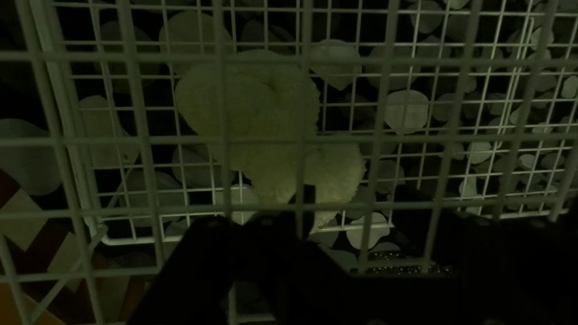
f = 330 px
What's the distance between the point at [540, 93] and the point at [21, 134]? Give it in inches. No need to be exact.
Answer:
32
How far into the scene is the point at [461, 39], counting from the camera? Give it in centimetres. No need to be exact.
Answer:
51
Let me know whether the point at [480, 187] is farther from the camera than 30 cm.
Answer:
yep
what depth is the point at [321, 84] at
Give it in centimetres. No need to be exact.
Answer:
49
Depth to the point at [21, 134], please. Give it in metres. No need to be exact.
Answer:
0.43
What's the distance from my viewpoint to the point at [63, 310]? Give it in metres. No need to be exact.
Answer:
0.45
